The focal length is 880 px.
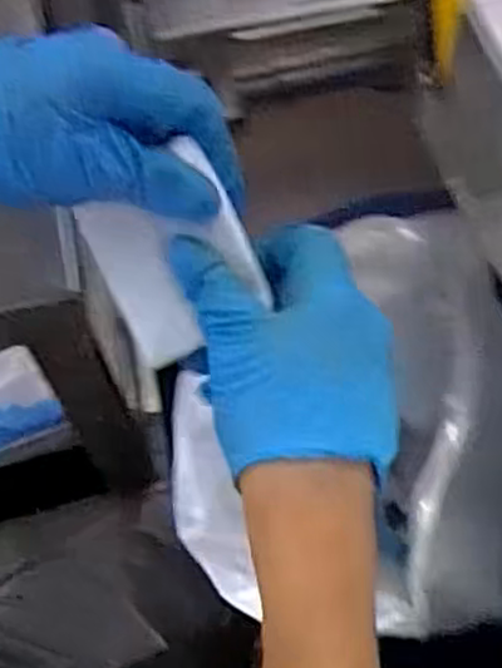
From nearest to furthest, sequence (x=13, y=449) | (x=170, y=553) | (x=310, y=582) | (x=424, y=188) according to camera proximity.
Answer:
(x=310, y=582) < (x=170, y=553) < (x=424, y=188) < (x=13, y=449)

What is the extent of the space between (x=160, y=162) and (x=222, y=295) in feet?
0.21

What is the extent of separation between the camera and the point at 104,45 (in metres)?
0.38

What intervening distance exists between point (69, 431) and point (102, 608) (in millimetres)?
348

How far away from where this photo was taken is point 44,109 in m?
0.38

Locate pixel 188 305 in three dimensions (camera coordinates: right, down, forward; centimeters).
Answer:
(-2.8, -1.3, 40.5)

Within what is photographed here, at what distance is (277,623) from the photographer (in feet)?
1.12

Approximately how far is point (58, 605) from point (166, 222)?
393 millimetres

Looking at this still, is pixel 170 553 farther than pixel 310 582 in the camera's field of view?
Yes

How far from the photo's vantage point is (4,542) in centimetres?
101.3

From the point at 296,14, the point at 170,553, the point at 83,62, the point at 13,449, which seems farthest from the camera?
the point at 13,449

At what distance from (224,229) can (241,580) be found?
1.086ft

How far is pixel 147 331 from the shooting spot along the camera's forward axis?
0.42 metres

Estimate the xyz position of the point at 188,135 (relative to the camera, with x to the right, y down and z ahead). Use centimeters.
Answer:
(-2.7, -8.7, 39.5)

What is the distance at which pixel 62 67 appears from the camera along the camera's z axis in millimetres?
378

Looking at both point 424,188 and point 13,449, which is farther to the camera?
point 13,449

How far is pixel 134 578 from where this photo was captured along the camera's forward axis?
2.327ft

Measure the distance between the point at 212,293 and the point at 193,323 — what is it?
1.9 cm

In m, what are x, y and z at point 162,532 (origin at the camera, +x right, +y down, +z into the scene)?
(-0.075, 0.168, 0.737)

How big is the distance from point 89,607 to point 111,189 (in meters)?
0.40

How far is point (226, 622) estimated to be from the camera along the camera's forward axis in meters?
0.70

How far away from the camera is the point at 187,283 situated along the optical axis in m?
0.40
